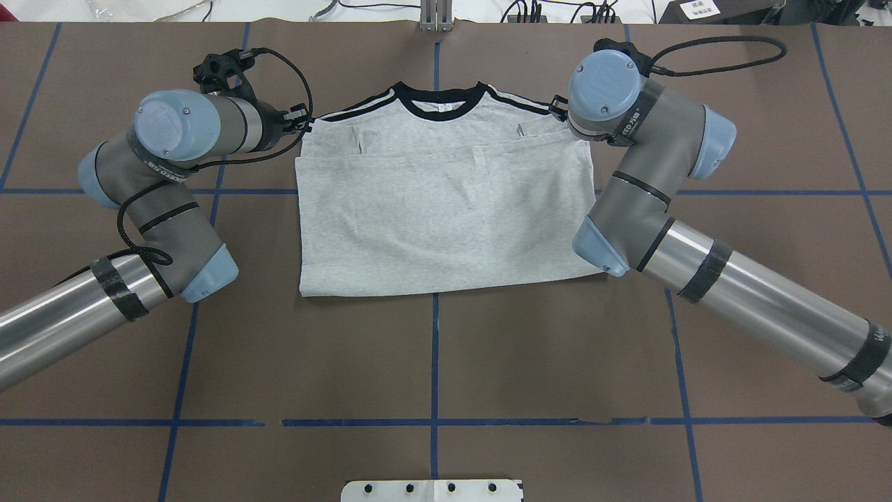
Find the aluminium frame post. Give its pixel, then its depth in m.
(435, 15), 0.992 m
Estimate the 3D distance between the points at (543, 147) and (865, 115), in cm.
65.9
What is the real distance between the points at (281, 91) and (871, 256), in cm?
113.6
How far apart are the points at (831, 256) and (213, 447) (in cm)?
108.1
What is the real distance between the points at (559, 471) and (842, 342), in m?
0.412
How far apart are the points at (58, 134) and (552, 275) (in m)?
0.966
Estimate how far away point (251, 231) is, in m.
0.864
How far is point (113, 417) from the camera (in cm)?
75.4
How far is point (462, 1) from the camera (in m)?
1.199
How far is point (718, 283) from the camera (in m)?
0.531
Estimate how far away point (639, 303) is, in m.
0.827
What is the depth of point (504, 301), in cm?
82.7
